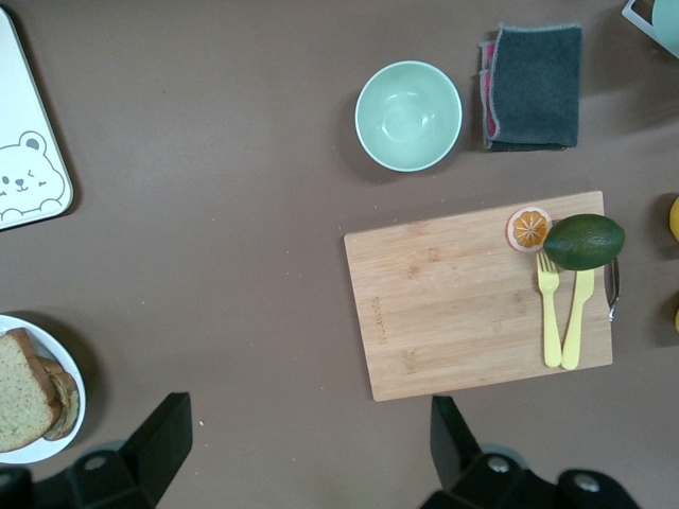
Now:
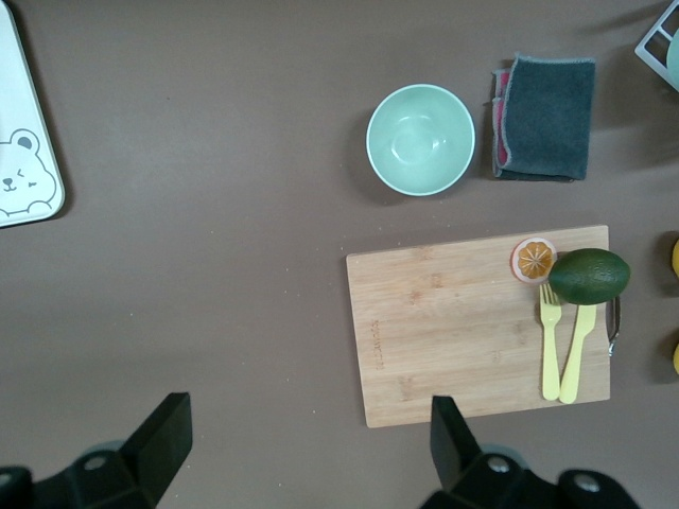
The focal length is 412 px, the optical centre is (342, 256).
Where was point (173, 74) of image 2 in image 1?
[167, 69]
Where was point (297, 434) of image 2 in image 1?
[307, 410]
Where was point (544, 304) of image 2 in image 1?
[542, 273]
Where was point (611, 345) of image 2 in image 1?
[612, 310]
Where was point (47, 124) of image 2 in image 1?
[52, 125]
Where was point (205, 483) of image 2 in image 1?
[222, 460]
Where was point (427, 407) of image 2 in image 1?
[431, 379]
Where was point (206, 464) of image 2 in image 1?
[222, 443]
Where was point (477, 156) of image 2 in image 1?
[467, 129]
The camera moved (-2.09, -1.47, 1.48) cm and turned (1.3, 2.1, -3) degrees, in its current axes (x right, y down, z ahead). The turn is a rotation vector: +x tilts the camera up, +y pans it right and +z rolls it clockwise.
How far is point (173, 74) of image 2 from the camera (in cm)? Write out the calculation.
Same point in image 1: (167, 69)
Lens distortion: small
Without the rotation = (167, 69) rotated by (-1.3, -2.1, 3) degrees = (161, 68)
Shift in x = 161 − 173 = -12 px
Pixels from centre = 161 − 342 = -181 px
Depth = (focal length × move right − pixels from centre × move ahead) / shift = (412 × (-2.09) − (-181) × 1.48) / (-12) = (-861.08 − (-267.88)) / (-12) = -593.2 / (-12) = 49.4 cm
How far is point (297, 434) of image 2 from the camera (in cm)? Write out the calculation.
Same point in image 1: (307, 410)
Lens distortion: small
Without the rotation = (307, 410) rotated by (-1.3, -2.1, 3) degrees = (283, 419)
Shift in y = 419 − 434 = -15 px
Pixels from centre = 419 − 256 = 163 px
Depth = (focal length × move down − pixels from centre × move ahead) / shift = (412 × (-1.47) − 163 × 1.48) / (-15) = (-605.64 − 241.24) / (-15) = -846.88 / (-15) = 56.5 cm
